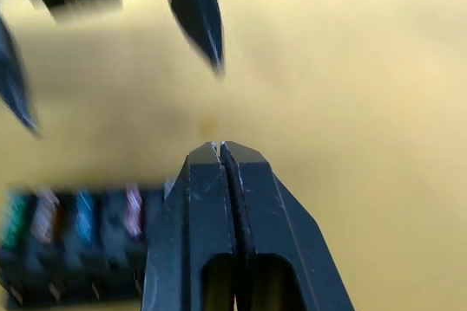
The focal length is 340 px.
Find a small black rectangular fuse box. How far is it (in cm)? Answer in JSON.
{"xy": [76, 243], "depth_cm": 12.7}
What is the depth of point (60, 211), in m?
0.134
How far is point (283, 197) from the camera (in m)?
0.070
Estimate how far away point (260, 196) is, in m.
0.068
